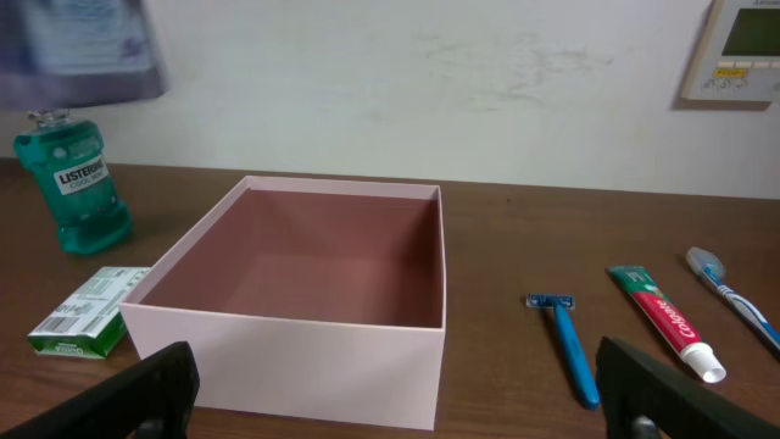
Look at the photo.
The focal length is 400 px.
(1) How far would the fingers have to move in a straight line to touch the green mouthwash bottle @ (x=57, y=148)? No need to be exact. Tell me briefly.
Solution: 45 cm away.
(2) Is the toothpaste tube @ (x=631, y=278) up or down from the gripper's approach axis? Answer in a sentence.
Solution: Move down.
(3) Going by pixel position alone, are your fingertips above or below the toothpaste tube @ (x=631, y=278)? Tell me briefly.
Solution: In the picture, the fingertips are below the toothpaste tube @ (x=631, y=278).
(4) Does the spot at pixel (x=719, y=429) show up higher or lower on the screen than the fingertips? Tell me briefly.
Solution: In the image, the spot at pixel (x=719, y=429) appears lower than the fingertips.
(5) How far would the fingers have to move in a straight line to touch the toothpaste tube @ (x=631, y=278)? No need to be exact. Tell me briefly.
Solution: 38 cm away.
